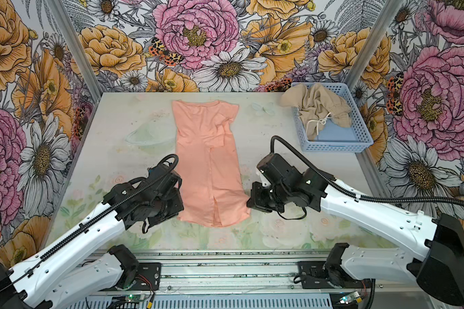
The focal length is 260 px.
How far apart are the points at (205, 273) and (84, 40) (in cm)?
96.8
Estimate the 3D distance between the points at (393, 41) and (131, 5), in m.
0.973
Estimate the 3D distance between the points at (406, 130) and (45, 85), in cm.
125.2
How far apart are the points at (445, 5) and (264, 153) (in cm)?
71.8
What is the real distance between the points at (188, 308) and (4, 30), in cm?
91.8
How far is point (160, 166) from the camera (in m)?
0.599
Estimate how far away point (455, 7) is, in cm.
71.1
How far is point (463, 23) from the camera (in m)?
0.689
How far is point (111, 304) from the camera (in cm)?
72.1
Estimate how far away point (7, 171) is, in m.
0.720
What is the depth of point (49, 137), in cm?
90.5
